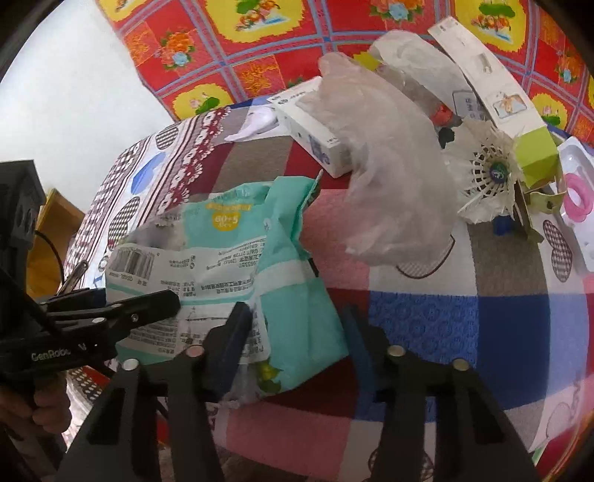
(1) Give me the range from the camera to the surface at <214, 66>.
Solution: 9.2 in
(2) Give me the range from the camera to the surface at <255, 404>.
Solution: 4.6 in
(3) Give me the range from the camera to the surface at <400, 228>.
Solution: 3.1 in
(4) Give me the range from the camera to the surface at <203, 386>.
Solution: 2.4 in
